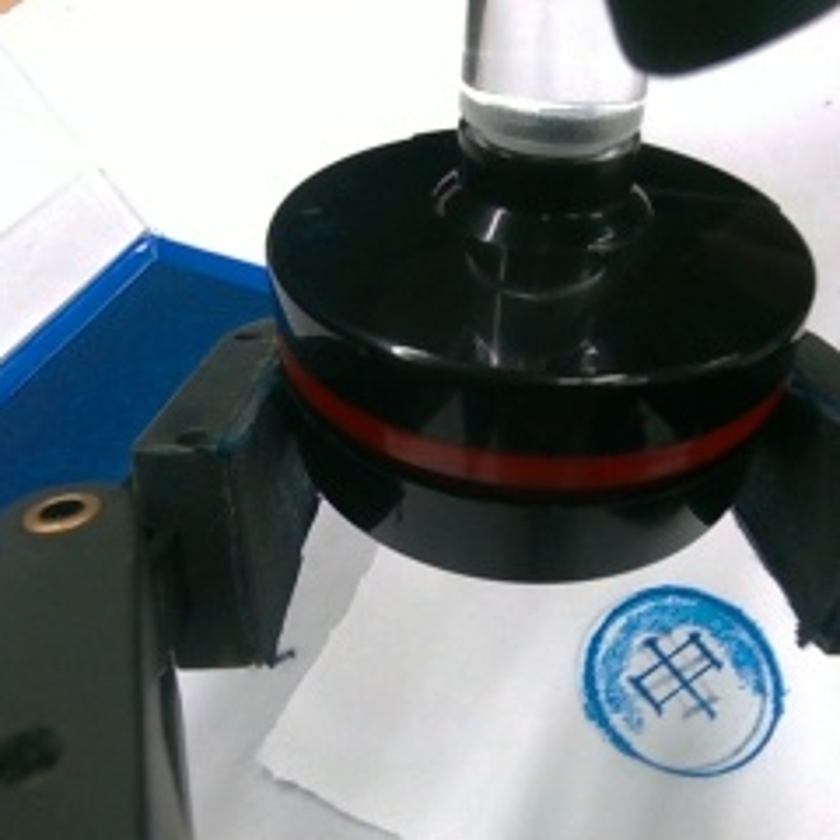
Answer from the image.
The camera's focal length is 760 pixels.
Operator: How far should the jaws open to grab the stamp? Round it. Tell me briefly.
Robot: About 0.04 metres, judging by the image.
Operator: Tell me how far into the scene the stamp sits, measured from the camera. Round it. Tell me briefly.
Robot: 0.16 metres from the camera.
